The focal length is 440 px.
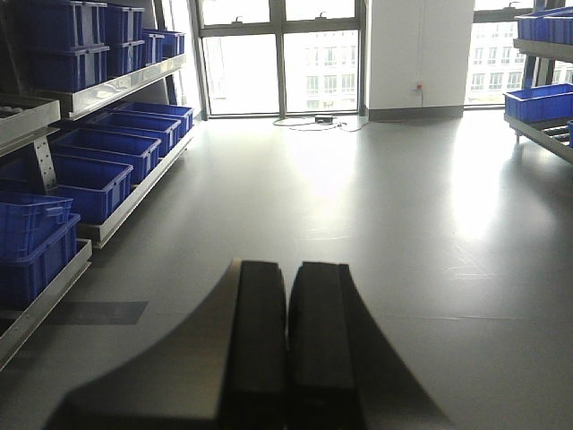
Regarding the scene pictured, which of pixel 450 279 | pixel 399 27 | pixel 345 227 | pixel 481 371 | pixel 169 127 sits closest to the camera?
pixel 481 371

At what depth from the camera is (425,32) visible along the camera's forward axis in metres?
4.14

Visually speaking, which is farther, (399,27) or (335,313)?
(399,27)

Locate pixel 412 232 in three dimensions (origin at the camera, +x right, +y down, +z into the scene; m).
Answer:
(0.628, 0.175, 2.072)

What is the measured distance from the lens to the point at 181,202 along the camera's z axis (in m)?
2.50

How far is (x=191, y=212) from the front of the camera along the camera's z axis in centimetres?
236.8

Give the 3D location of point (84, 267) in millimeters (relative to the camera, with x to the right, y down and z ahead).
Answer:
(-786, 295, 1810)

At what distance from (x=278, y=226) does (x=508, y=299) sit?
1.03 meters

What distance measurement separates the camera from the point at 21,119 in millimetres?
1507

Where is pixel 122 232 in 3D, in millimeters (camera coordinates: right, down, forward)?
(-775, 187, 2210)

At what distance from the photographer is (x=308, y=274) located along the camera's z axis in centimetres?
10.9

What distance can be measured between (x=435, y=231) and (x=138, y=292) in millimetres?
1343

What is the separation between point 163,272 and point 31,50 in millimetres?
1047

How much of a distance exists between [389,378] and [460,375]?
1.42 meters

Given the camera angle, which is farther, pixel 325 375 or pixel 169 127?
pixel 169 127

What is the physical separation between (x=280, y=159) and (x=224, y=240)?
109.6 centimetres

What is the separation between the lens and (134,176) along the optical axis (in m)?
2.50

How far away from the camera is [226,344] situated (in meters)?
0.08

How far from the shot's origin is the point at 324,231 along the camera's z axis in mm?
2113

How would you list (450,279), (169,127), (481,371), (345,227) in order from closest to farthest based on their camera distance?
(481,371)
(450,279)
(345,227)
(169,127)

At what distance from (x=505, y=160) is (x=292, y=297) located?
10.125 feet

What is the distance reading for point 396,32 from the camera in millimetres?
3992

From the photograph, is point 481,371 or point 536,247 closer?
point 481,371
